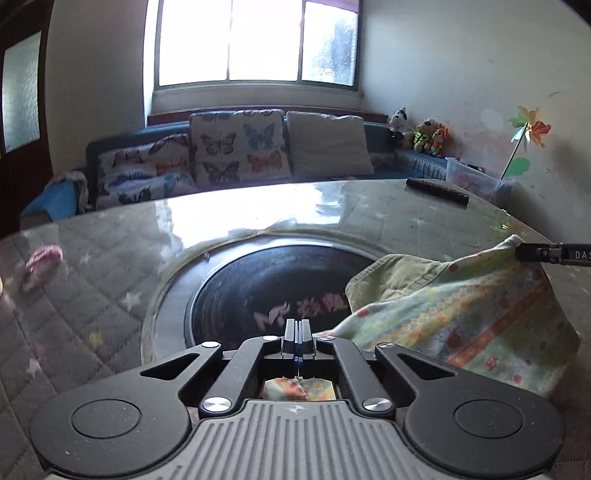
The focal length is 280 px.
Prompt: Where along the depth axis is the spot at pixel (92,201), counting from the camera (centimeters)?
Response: I'd say 122.0 centimetres.

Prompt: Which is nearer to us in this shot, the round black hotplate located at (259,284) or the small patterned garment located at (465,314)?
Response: It's the small patterned garment.

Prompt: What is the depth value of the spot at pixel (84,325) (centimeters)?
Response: About 20.1 centimetres from the camera.

